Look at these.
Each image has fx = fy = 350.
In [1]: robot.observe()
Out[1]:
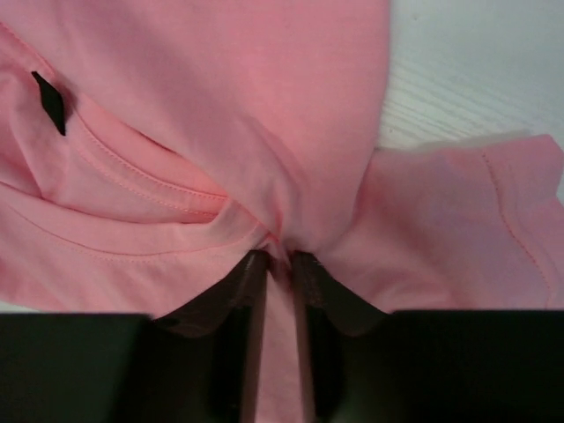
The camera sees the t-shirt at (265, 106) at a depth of 0.129 metres.
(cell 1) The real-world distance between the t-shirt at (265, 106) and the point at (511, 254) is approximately 0.109 metres.
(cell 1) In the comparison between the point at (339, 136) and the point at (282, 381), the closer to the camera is the point at (339, 136).
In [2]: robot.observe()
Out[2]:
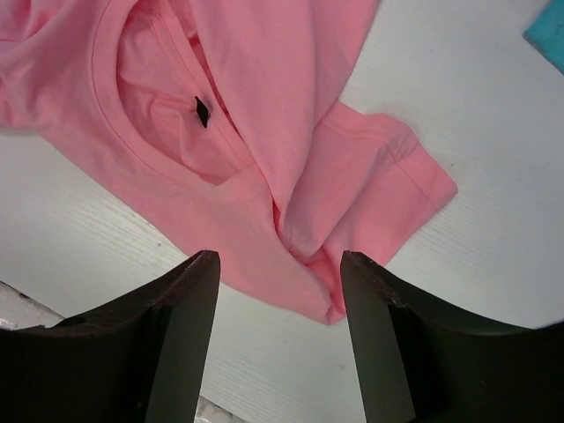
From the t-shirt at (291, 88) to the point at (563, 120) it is 0.217 metres.
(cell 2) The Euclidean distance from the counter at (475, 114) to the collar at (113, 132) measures 0.284 metres.
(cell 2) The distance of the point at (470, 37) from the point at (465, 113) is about 0.057 metres.
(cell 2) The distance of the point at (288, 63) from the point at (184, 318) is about 0.205 metres.
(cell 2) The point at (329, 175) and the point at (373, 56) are 0.100 metres apart.
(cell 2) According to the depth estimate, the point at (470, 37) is 0.265 metres from the camera.
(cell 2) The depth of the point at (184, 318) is 0.102 metres.
